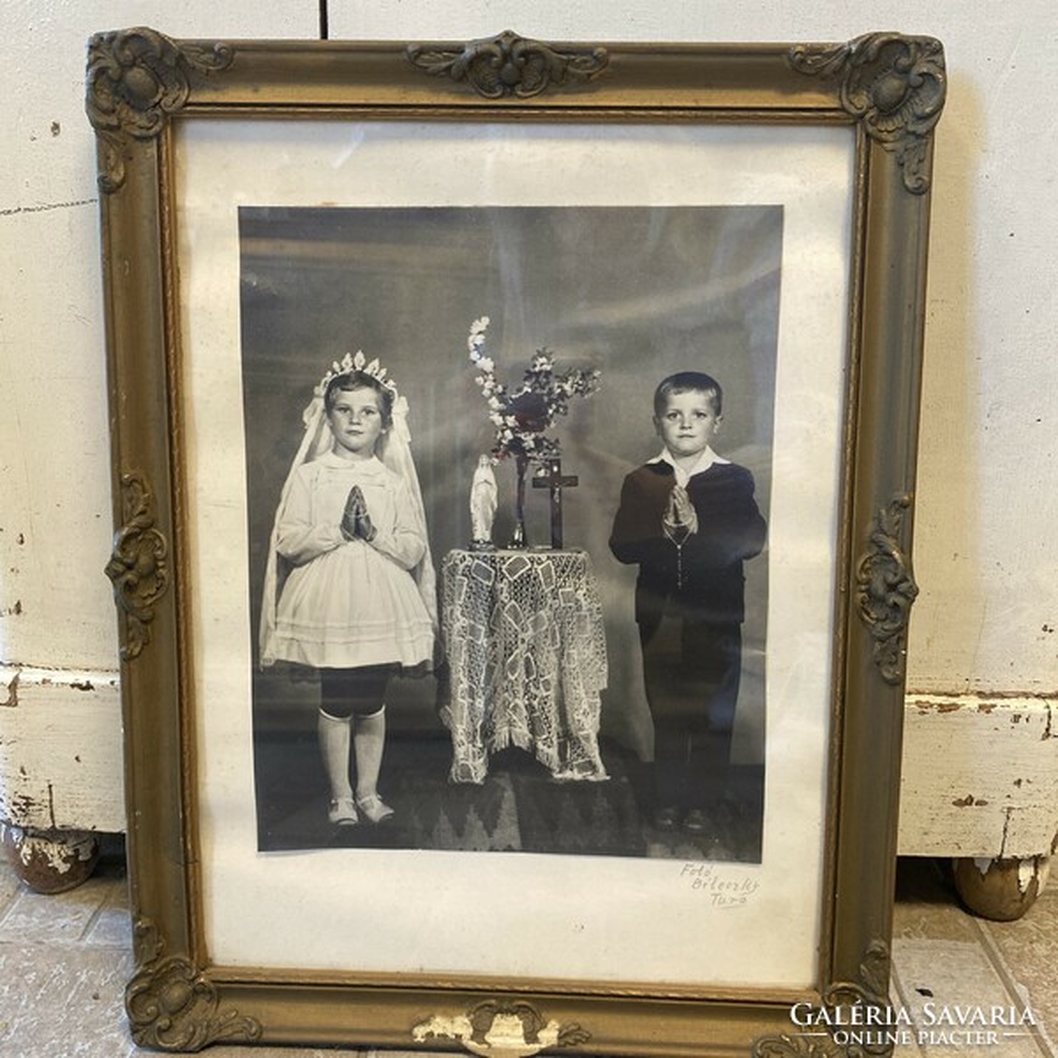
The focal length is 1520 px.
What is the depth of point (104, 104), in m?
0.692
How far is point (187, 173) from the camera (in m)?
0.704
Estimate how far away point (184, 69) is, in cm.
69.2
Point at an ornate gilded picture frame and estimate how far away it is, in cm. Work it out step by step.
Position in the image: (596, 621)
Edges: (505, 36), (519, 1051)
Span in the image = √((519 - 505)² + (1051 - 36)²) = 1015 px
True span ≈ 48.0 cm
Depth = focal length × true span / span in the image = 1520 × 48.0 / 1015 = 71.9 cm
